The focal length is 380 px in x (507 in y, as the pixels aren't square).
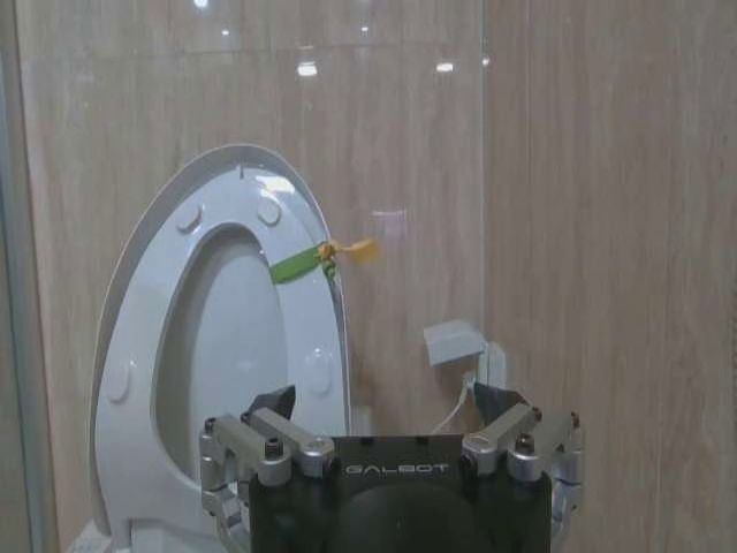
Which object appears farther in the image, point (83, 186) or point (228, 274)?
point (83, 186)

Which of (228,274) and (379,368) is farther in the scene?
(379,368)

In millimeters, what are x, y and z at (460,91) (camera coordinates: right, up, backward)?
(206, 323, -845)

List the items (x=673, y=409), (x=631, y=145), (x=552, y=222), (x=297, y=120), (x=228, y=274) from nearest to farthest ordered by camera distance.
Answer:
(x=673, y=409) → (x=631, y=145) → (x=552, y=222) → (x=228, y=274) → (x=297, y=120)

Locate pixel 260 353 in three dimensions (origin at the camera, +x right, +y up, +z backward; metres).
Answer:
(-0.173, -0.086, -0.595)

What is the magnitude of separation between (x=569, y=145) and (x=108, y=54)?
3.128ft

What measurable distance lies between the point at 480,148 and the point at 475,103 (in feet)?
0.25

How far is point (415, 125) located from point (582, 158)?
1.505ft

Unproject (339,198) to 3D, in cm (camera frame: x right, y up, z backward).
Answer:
(-7.1, 14.4, -86.9)

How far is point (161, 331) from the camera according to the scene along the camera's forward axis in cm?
56.3

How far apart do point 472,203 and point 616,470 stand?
0.55 meters

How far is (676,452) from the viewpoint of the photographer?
1.013 ft

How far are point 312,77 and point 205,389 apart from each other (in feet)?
1.82

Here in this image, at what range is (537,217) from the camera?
0.57m

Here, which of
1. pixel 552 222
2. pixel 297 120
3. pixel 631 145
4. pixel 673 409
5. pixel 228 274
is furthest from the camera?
pixel 297 120

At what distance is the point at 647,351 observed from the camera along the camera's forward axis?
0.34m

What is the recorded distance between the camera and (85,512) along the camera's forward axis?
33.79 inches

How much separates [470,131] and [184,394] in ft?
2.30

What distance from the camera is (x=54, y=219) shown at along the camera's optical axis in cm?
87.5

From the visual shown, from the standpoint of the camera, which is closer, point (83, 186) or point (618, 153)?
point (618, 153)

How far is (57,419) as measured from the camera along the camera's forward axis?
0.87 meters

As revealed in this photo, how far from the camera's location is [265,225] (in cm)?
58.3

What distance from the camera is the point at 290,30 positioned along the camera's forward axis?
0.83m
